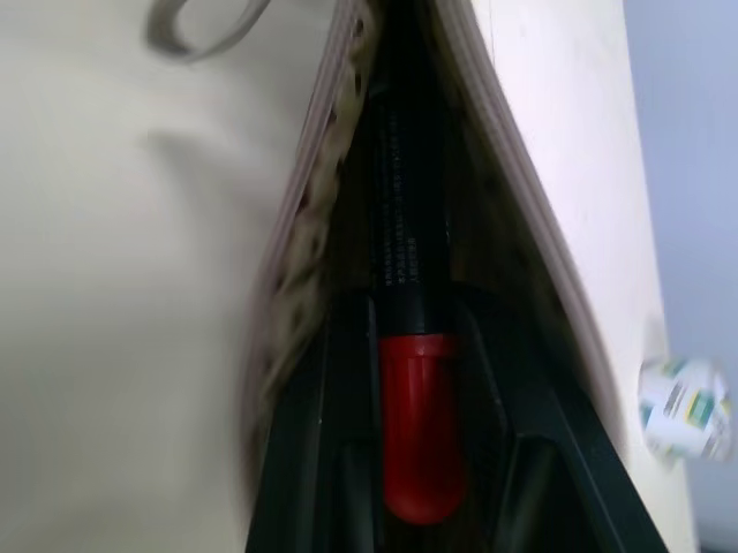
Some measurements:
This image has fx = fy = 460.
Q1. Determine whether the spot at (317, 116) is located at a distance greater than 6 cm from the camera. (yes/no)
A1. Yes.

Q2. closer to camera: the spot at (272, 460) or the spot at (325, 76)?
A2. The spot at (272, 460).

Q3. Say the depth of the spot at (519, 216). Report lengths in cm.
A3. 7.7 cm.

